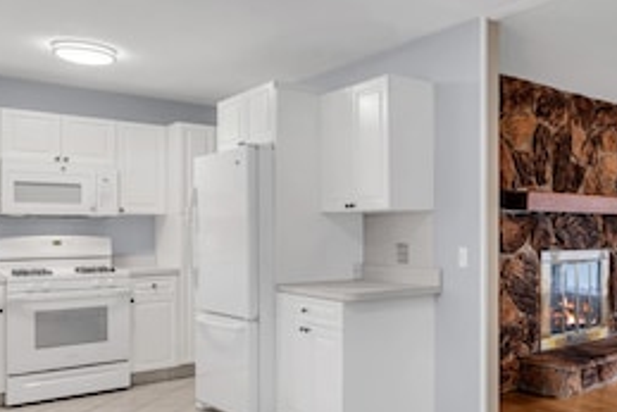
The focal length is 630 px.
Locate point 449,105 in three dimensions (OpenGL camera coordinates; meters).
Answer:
(0.83, 0.58, -3.63)

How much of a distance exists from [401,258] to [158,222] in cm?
268

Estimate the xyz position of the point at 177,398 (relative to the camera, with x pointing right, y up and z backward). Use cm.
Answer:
(-87, -141, -492)

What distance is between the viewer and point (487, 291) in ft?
10.9

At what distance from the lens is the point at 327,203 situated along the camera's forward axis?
4.22 metres

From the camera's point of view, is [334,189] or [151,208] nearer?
[334,189]

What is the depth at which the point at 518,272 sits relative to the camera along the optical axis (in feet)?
15.5

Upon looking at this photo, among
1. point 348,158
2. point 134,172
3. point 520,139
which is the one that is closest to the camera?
point 348,158

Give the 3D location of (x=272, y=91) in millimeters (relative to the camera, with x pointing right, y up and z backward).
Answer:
(-162, 693, -4125)

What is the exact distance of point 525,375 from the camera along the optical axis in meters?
4.52

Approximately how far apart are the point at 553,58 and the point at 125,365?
12.7ft

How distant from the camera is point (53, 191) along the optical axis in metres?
5.38

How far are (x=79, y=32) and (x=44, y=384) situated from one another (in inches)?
94.6

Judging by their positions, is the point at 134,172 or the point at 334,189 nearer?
the point at 334,189

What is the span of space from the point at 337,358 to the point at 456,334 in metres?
0.68

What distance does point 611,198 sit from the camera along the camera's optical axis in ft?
17.3

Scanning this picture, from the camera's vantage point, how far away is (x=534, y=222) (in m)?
4.85

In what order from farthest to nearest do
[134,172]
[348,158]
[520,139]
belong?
[134,172] → [520,139] → [348,158]

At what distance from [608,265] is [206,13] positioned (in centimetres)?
405

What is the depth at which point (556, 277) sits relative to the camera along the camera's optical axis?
502cm

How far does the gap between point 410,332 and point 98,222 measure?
10.5 feet

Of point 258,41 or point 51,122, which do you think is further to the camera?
point 51,122

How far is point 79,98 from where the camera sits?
5840 mm
